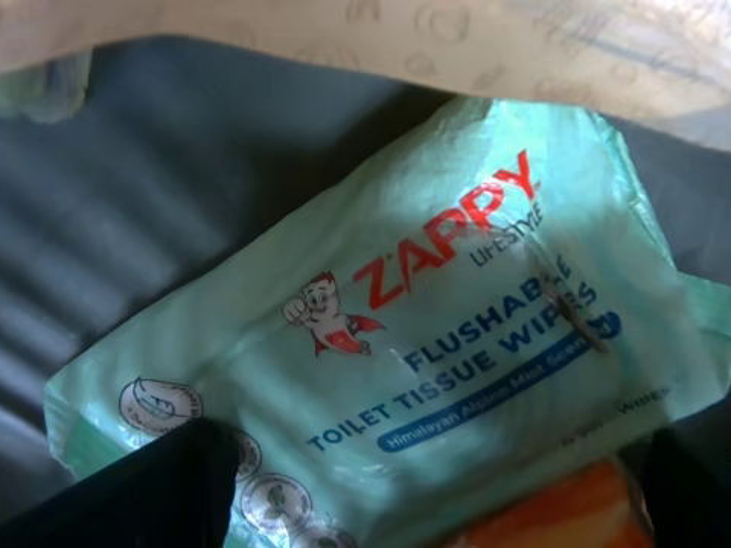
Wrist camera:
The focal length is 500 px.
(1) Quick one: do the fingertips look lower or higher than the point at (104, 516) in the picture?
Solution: Higher
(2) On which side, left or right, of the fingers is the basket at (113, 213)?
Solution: Left
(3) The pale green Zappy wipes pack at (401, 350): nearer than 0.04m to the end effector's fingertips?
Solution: Yes
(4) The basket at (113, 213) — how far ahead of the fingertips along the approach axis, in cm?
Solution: 1.4cm
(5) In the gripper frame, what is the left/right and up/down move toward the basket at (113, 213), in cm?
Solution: 5.8cm left / 4.3cm up
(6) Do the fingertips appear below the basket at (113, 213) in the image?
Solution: Yes
